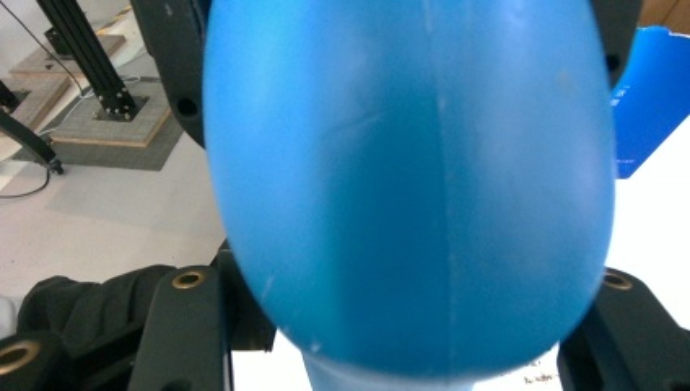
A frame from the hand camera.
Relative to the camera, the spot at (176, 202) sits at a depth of 1.21 meters.
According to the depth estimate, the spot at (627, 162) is 0.36 meters from the camera.
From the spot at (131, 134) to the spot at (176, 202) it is 0.42 meters.
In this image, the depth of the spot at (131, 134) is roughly 1.39 meters.
